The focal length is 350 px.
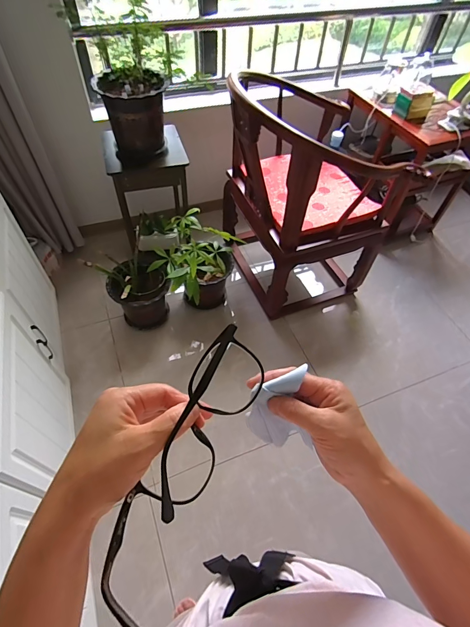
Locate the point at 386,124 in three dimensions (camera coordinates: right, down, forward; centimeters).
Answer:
(74.1, -92.1, 169.7)

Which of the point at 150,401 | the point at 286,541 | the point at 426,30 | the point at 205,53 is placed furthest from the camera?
the point at 426,30

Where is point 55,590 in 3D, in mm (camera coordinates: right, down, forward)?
(-114, 176, 221)

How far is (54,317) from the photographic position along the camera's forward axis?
1.51 m

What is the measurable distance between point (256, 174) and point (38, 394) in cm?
104.6

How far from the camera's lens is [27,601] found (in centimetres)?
21.0

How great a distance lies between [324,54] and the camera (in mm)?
1737

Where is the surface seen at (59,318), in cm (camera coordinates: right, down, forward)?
(-82.5, 2.4, 163.7)

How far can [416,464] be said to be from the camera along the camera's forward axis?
4.506 feet

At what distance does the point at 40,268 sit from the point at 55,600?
1.48 metres

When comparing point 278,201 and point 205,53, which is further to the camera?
point 205,53

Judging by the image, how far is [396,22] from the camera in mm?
1777

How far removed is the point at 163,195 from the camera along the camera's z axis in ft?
5.94

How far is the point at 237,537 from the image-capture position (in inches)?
47.06

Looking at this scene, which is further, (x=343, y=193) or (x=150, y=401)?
(x=343, y=193)

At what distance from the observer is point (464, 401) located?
151.8cm

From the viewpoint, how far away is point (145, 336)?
1.64 m

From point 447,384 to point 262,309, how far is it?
896 millimetres

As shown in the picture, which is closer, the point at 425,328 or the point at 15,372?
the point at 15,372

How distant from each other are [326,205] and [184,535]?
1353 millimetres

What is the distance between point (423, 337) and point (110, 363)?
1484 millimetres

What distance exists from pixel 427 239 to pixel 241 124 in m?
1.52

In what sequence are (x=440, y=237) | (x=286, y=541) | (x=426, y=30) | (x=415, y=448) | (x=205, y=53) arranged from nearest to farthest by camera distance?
1. (x=286, y=541)
2. (x=415, y=448)
3. (x=205, y=53)
4. (x=426, y=30)
5. (x=440, y=237)
